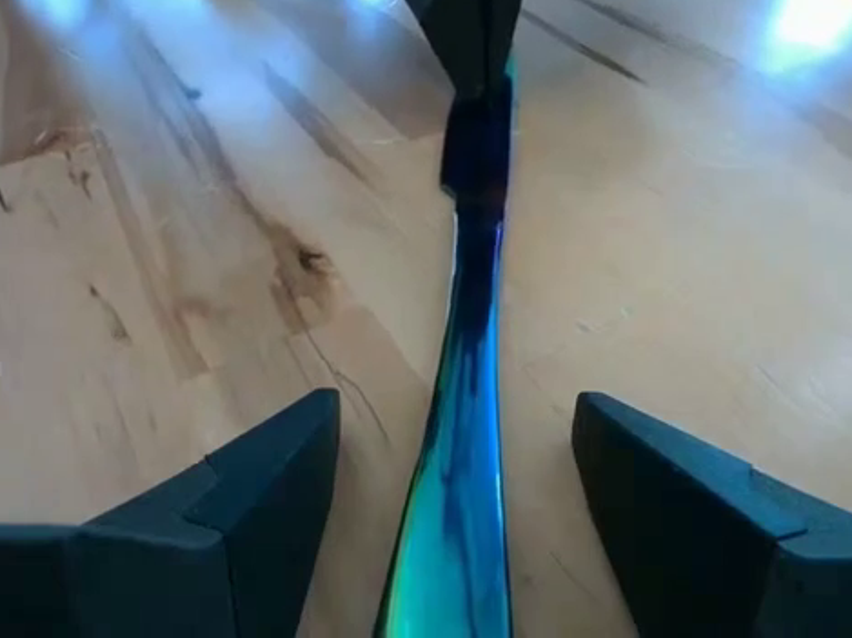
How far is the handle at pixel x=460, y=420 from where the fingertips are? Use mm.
roughly 5 millimeters
